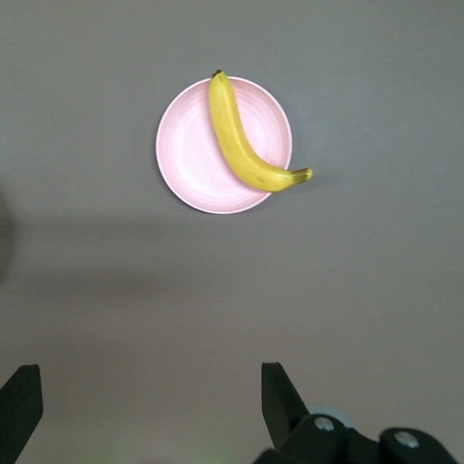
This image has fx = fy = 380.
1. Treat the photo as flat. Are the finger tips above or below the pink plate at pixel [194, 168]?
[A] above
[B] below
B
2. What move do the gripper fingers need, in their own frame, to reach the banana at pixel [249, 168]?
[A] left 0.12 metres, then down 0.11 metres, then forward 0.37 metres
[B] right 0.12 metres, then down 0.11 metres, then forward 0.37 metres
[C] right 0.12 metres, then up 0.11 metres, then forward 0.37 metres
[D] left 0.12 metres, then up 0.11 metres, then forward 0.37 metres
C
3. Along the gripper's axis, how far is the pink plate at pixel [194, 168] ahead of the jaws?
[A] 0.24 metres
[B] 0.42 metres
B
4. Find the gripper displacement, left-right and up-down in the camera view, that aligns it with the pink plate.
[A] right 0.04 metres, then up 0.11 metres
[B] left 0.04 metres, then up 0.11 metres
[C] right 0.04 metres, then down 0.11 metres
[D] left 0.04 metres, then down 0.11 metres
A
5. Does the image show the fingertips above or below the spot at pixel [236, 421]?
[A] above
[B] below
A
